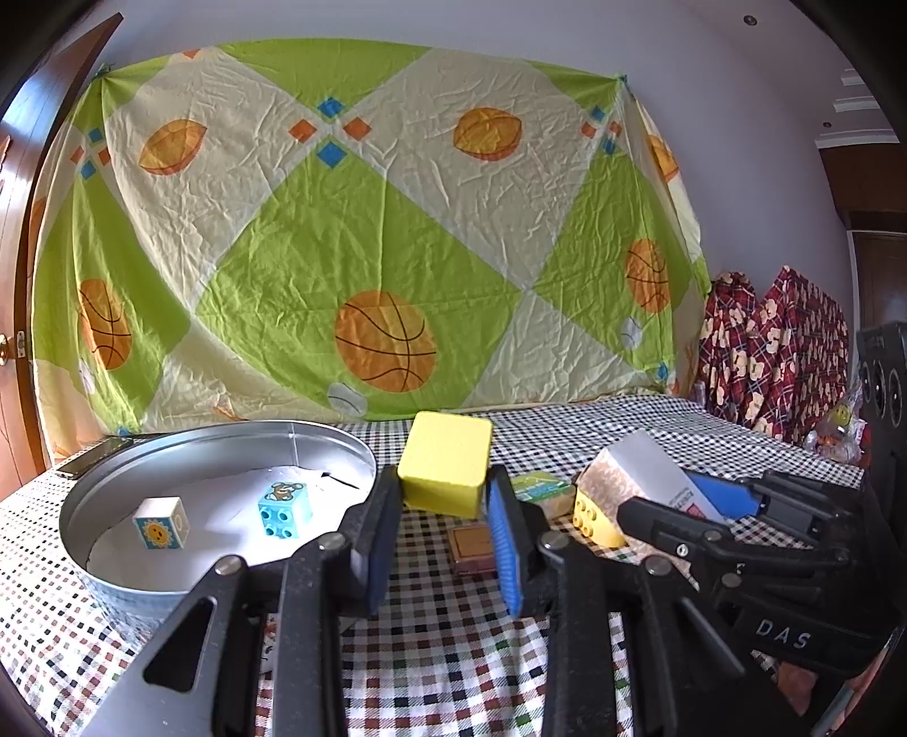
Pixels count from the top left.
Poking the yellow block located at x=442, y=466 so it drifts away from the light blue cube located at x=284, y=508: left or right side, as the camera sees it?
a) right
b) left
b
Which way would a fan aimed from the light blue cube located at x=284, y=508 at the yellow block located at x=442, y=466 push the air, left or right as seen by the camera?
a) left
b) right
b
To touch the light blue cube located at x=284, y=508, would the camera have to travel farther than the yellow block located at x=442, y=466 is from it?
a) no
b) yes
b
